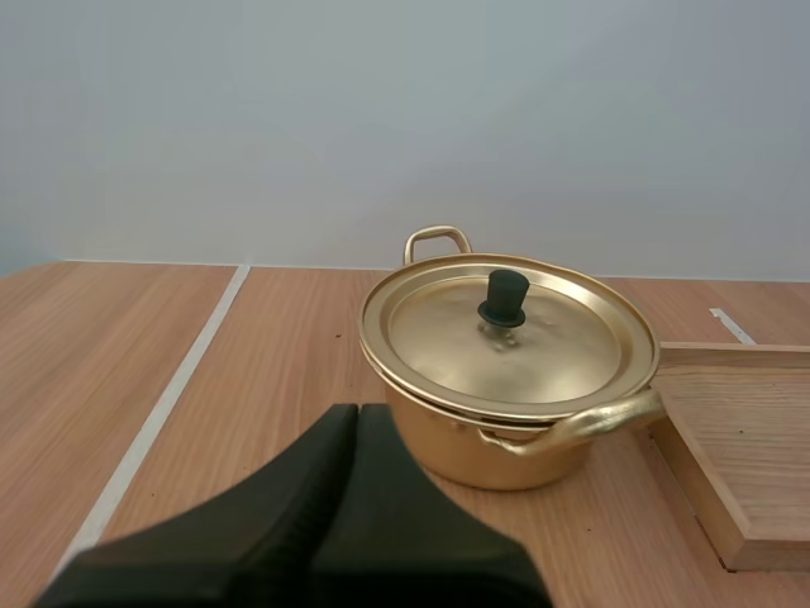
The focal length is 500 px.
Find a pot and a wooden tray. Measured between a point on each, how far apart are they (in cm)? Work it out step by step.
Pot: pixel (510, 360), depth ≈ 25.9 cm
Wooden tray: pixel (732, 442), depth ≈ 30.2 cm
Gap in the image plane ≈ 15.7 cm
Depth gap = 30.2 - 25.9 = 4.3 cm
Straight-line distance = √(gap in the image plane² + depth gap²) = √(15.7² + 4.3²) = 16.3 cm
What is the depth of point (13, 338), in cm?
38.3
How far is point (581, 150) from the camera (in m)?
0.44
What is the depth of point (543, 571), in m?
0.24
